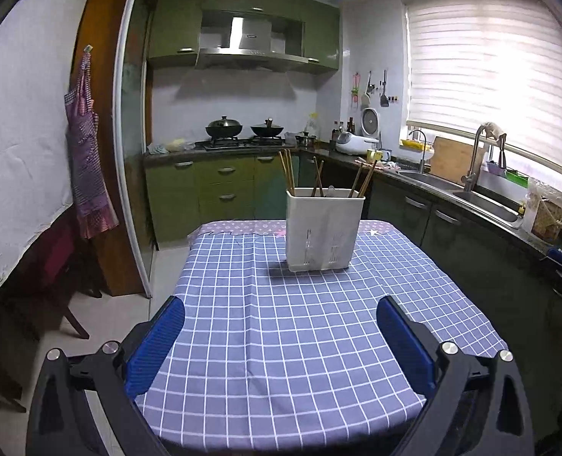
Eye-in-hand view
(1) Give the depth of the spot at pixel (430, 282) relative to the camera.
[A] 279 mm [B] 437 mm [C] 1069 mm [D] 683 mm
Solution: B
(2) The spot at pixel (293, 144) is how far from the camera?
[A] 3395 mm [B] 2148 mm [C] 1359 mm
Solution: B
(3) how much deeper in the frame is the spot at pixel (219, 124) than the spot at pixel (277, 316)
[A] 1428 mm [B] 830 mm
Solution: A
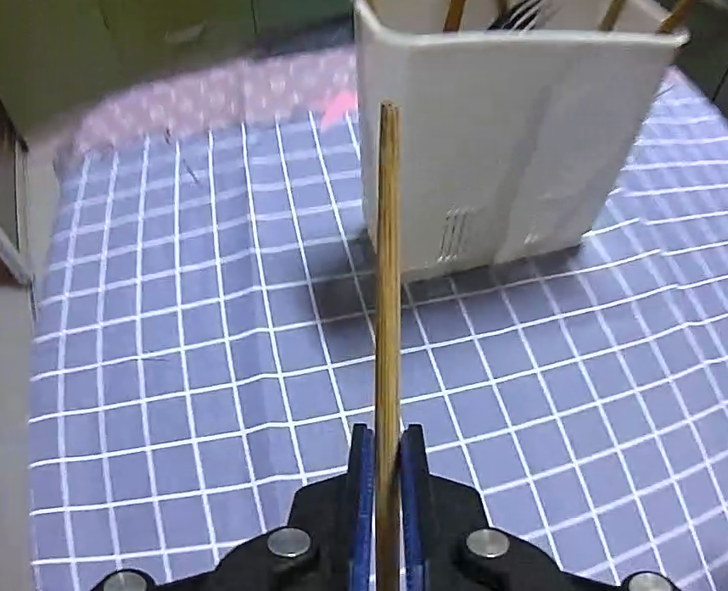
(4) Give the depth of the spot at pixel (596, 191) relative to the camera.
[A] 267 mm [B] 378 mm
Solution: A
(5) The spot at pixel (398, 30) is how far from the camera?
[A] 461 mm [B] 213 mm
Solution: B
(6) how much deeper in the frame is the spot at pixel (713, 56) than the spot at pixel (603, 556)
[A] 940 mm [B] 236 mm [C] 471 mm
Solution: C
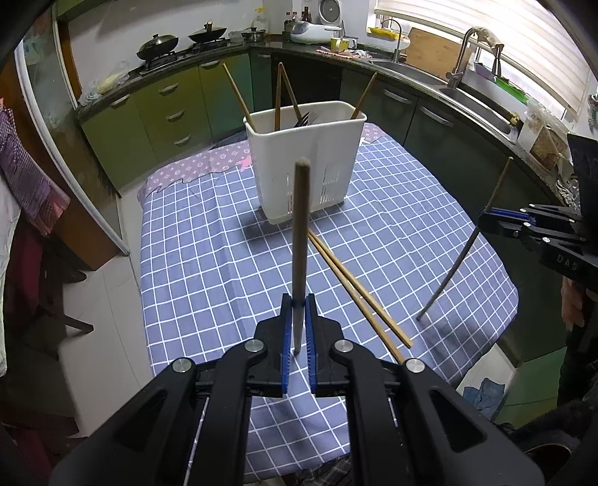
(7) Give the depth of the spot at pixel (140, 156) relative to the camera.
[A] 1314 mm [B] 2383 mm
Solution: A
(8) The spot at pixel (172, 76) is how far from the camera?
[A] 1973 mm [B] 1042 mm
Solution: B
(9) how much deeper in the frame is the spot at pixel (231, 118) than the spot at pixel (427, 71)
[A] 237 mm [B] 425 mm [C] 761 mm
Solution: C
